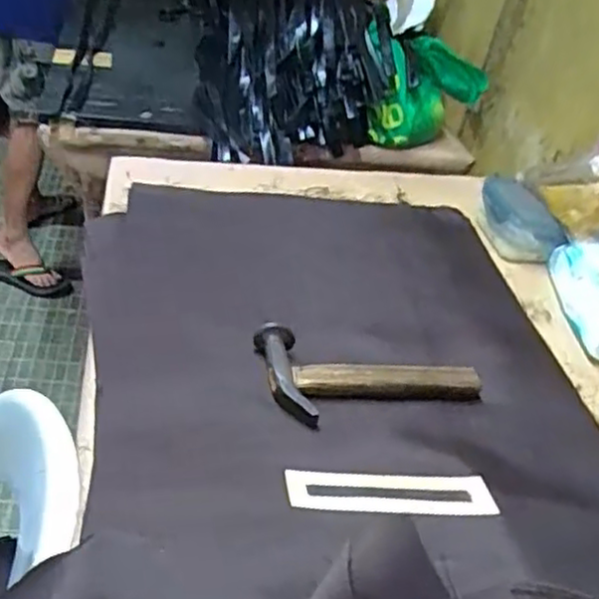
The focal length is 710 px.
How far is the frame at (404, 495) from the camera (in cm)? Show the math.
Edge pixels: (285, 489), (492, 498)
Real size parallel to the image plane: about 16.1 cm
Size in pixels = sqrt((492 - 285)^2 + (498 - 489)^2) = 207 px
Depth = focal length * real size / size in pixels = 710 * 16.1 / 207 = 55.2 cm
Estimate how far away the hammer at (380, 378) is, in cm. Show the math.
Edge pixels: (253, 346), (480, 398)
Real size parallel to the image plane: about 21.7 cm
Size in pixels = sqrt((480 - 253)^2 + (398 - 346)^2) = 233 px
Depth = focal length * real size / size in pixels = 710 * 21.7 / 233 = 66.1 cm
